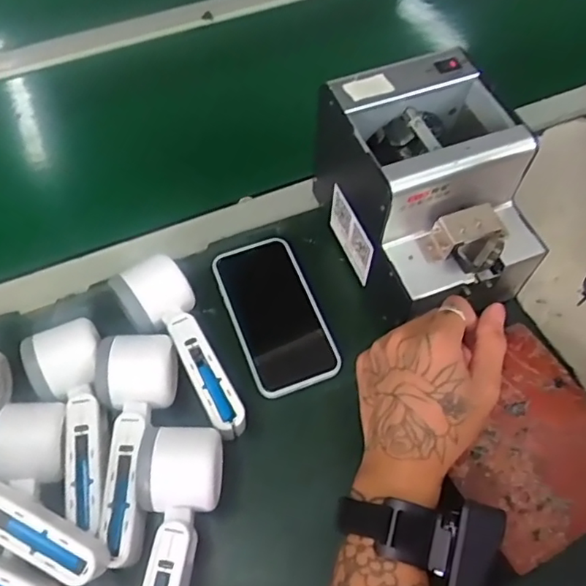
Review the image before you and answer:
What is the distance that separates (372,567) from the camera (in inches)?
13.62

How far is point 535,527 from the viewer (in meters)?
0.386

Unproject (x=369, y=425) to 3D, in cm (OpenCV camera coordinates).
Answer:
(5.4, 9.3, 40.0)

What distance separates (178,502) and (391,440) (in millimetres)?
153

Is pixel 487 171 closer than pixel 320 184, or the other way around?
pixel 487 171

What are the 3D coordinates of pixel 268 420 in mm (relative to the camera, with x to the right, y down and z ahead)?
(-20, 103, 461)

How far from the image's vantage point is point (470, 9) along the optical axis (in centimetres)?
104.9

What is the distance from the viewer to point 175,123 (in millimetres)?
1095

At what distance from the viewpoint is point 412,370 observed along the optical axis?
1.231ft

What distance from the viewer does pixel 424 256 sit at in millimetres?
450

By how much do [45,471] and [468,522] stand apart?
291 millimetres

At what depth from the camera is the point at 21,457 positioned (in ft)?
1.314

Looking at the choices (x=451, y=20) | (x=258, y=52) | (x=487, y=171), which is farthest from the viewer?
(x=451, y=20)

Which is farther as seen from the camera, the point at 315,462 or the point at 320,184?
the point at 320,184

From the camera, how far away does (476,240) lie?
43.6cm

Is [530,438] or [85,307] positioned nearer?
[530,438]

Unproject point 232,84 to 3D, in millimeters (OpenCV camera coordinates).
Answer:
(-104, -359, 979)

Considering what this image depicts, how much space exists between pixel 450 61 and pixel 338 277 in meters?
0.206

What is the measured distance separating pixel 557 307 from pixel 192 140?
32.20 inches

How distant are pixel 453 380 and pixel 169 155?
37.00 inches

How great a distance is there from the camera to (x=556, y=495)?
39.5 centimetres

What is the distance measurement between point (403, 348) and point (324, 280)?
16.4 cm

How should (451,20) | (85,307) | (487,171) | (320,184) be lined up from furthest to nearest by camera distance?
(451,20) → (320,184) → (85,307) → (487,171)
